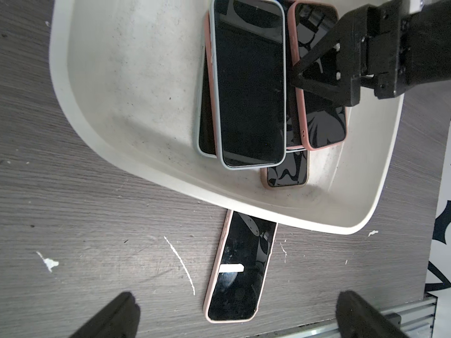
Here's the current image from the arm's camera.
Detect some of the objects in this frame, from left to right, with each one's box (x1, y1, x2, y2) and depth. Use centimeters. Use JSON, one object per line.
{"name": "white plastic bin", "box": [50, 0, 402, 234], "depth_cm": 20.0}
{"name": "smartphone", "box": [195, 49, 216, 158], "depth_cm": 22.8}
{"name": "smartphone", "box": [204, 210, 277, 323], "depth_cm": 26.9}
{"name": "smartphone", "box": [209, 0, 286, 170], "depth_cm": 21.3}
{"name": "smartphone", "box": [260, 150, 309, 189], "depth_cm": 29.2}

